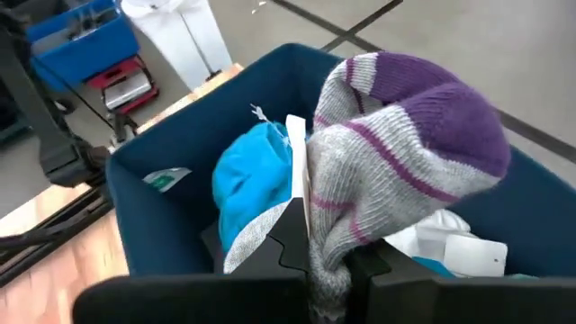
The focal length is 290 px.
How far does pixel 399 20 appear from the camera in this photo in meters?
1.850

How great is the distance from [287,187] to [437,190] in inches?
7.51

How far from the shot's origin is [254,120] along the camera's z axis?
37.9 centimetres

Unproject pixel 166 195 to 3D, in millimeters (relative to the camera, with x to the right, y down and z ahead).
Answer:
(-160, 41, 380)

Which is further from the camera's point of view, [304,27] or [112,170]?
[304,27]

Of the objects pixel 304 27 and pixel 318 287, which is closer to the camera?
pixel 318 287

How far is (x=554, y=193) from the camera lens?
20.2 cm

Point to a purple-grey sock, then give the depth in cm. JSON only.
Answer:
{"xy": [397, 163], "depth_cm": 6.9}

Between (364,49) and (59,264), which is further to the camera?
(364,49)

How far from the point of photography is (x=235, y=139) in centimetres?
38.0

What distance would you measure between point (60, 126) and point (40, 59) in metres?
1.431

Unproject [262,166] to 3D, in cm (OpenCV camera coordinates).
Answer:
(-2.4, 0.3, 25.6)

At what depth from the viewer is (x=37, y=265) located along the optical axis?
588mm

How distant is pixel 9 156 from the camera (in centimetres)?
203.8

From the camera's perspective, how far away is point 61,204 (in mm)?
660

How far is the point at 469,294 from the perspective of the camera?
0.035 meters

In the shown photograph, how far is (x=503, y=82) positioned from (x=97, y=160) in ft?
5.599

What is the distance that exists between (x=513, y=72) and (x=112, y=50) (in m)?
2.155
